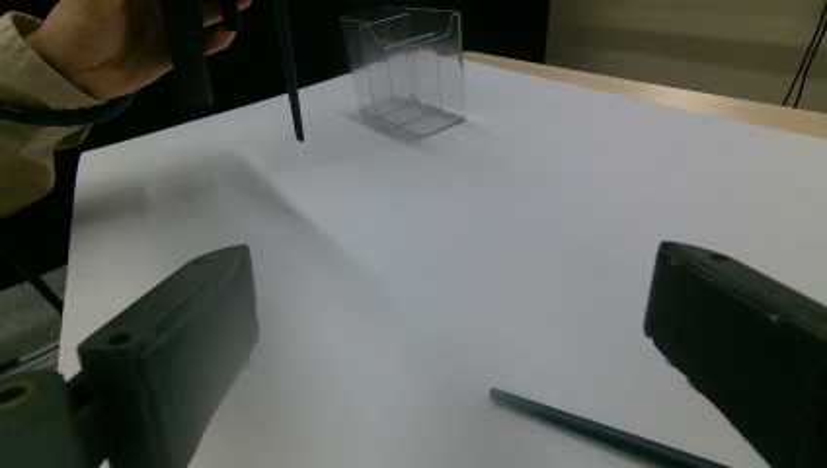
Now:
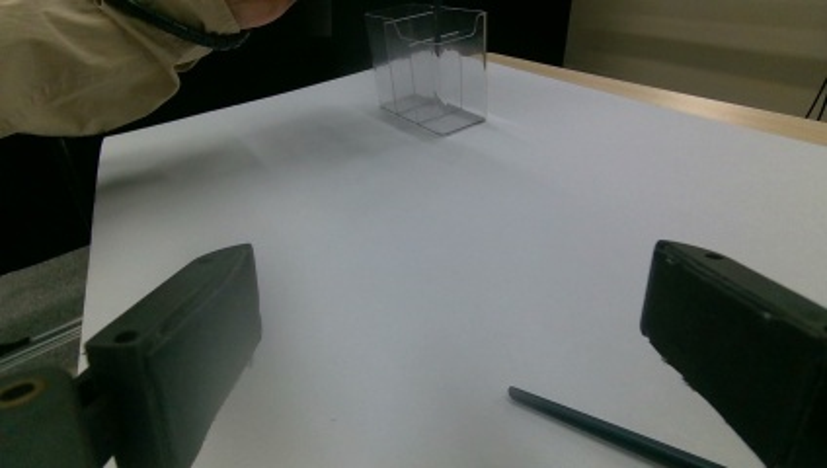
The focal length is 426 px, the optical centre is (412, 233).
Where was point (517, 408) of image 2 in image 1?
[500, 409]
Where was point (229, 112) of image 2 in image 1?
[209, 122]
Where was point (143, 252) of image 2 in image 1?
[123, 269]
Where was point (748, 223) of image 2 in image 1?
[728, 212]
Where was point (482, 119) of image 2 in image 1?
[462, 119]
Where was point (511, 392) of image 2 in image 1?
[493, 394]
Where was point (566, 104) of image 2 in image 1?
[547, 100]
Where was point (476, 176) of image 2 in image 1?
[459, 177]
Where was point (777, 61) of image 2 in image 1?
[754, 49]
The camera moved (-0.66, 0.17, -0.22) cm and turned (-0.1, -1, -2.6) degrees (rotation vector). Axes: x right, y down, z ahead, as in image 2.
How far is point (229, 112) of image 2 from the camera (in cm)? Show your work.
Match in image 1: (209, 122)
Lens distortion: small
Corrected for the turn = (209, 122) rotated by (0.1, 1, 2.6) degrees = (223, 113)
Disparity in x = 223 - 229 = -6 px, too small to triangulate
Depth by eye: about 55.0 cm
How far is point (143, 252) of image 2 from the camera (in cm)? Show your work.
Match in image 1: (123, 269)
Lens distortion: small
Corrected for the turn = (123, 269) rotated by (0.1, 1, 2.6) degrees = (132, 255)
Disparity in x = 132 - 143 = -11 px
Pixels from centre = 132 - 412 = -280 px
Depth = (focal length * move right - pixels from centre * move ahead) / disparity = (426 * (-0.66) - (-280) * (-0.22)) / (-11) = (-281.16 - 61.6) / (-11) = -342.76 / (-11) = 31.2 cm
